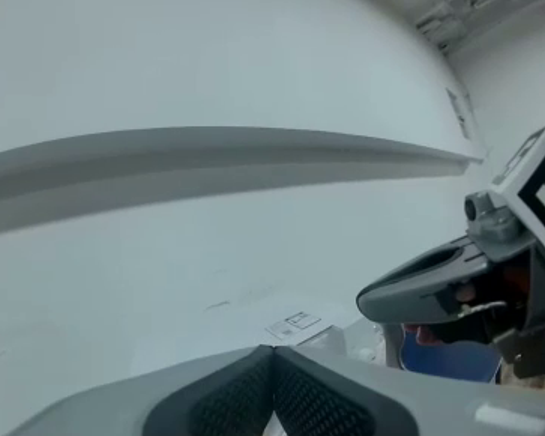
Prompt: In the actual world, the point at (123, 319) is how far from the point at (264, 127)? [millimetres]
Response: 702 millimetres

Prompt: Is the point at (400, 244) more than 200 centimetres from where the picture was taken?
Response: nope

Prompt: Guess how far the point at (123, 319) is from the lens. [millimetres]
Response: 533 millimetres

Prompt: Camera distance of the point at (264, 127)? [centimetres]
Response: 67.5 centimetres

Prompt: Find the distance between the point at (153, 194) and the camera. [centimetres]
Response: 64.1 centimetres

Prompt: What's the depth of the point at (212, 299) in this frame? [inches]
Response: 26.3 inches

